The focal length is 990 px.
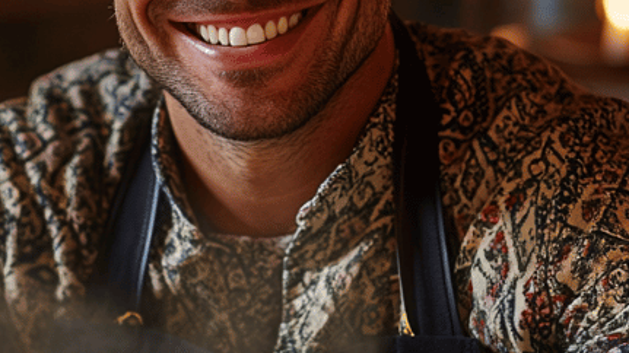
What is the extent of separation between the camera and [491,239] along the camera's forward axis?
1.33 meters

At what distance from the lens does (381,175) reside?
143 cm

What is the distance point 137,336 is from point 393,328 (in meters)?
0.36

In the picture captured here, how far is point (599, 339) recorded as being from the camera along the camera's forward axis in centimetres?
123

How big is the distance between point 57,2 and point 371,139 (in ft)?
9.00

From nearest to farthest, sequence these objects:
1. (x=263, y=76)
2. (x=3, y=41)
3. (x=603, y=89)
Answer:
(x=263, y=76), (x=603, y=89), (x=3, y=41)

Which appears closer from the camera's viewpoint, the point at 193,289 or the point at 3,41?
the point at 193,289

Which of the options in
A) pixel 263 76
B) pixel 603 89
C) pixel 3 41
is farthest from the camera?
pixel 3 41

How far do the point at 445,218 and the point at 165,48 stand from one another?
0.46 m

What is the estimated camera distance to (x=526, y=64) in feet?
4.86

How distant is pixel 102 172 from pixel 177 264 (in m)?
0.22

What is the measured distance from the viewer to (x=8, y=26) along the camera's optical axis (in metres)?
3.83

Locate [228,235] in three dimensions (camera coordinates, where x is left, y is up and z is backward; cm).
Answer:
(13, -9, -151)

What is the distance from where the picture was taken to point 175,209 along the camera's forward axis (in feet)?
4.76

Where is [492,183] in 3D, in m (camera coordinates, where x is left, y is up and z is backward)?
(-0.24, -0.01, -1.37)

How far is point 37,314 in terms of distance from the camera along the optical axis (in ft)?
4.81

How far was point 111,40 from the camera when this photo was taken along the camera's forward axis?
4.33 meters

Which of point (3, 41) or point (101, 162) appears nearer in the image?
point (101, 162)

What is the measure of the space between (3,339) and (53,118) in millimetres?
357

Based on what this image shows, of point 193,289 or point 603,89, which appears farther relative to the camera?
point 603,89

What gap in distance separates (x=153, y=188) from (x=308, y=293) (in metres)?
0.29

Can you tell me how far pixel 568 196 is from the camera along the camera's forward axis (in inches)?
51.6

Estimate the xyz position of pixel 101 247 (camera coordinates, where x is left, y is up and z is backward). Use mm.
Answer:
(325, -109, -1490)
